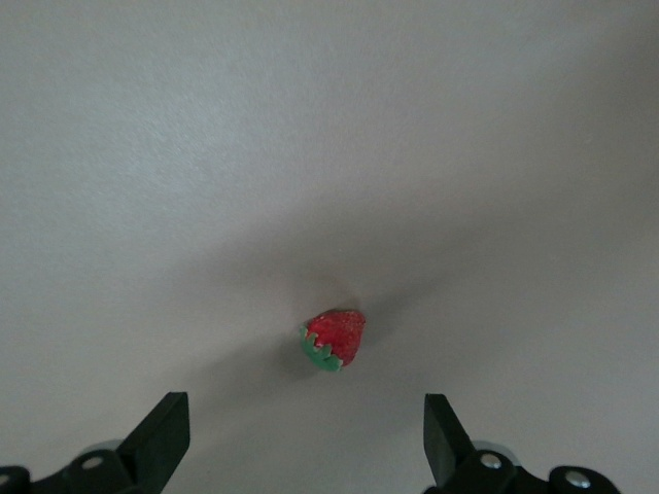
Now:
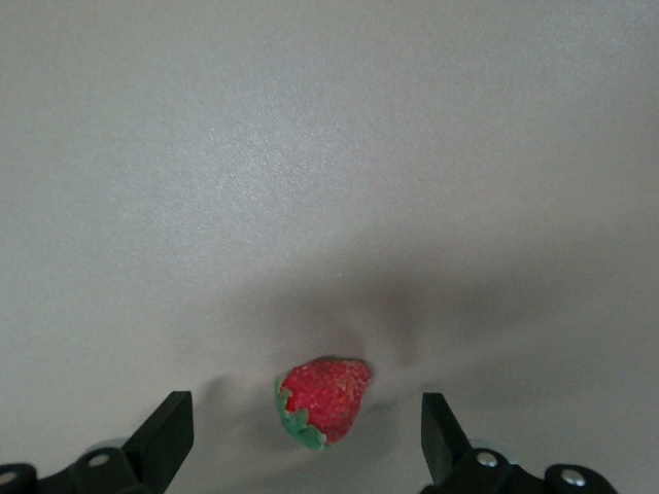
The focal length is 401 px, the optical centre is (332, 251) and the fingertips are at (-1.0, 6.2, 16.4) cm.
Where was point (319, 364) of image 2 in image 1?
[331, 314]
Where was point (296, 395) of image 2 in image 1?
[321, 336]
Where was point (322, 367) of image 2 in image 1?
[334, 316]
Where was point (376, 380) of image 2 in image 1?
[369, 323]
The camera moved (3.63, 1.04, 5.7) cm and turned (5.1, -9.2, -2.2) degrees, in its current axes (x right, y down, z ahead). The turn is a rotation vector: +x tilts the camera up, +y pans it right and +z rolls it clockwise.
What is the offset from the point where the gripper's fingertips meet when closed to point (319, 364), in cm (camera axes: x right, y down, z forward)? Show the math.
Same point in image 1: (331, 314)
Lens distortion: small
Corrected for the turn = (331, 314) rotated by (-5.1, 9.2, 2.2) degrees = (393, 353)
Shift in x = 393 − 319 = 74 px
Pixels from centre = 393 − 332 = 61 px
Depth = (focal length × move right − pixels from centre × move ahead) ÷ shift = (401 × 3.63 − 61 × 5.7) ÷ 74 = (1455.63 − 347.7) ÷ 74 = 1107.93 ÷ 74 = 15.0 cm
Right of the camera = (x − centre x) × depth ÷ focal length = (319 − 332) × 15.0 ÷ 401 = -0.5 cm
Down from the camera = (y − centre y) × depth ÷ focal length = (364 − 251) × 15.0 ÷ 401 = 4.2 cm
From the fingertips = (right, down, depth) − fingertips = (-0.5, 4.2, 15.0) − (-1.0, 6.2, 16.4) = (0.5, -2.0, -1.4) cm
Between the fingers? no
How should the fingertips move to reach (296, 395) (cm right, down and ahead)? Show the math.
Same point in image 1: (321, 336)
Lens distortion: small
Corrected for the turn = (321, 336) rotated by (-5.1, 9.2, 2.2) degrees = (382, 376)
Shift in x = 382 − 296 = 86 px
Pixels from centre = 382 − 332 = 50 px
Depth = (focal length × move right − pixels from centre × move ahead) ÷ shift = (401 × 3.63 − 50 × 5.7) ÷ 86 = (1455.63 − 285) ÷ 86 = 1170.63 ÷ 86 = 13.6 cm
Right of the camera = (x − centre x) × depth ÷ focal length = (296 − 332) × 13.6 ÷ 401 = -1.2 cm
Down from the camera = (y − centre y) × depth ÷ focal length = (395 − 251) × 13.6 ÷ 401 = 4.9 cm
From the fingertips = (right, down, depth) − fingertips = (-1.2, 4.9, 13.6) − (-1.0, 6.2, 16.4) = (-0.2, -1.3, -2.8) cm
Between the fingers? maybe
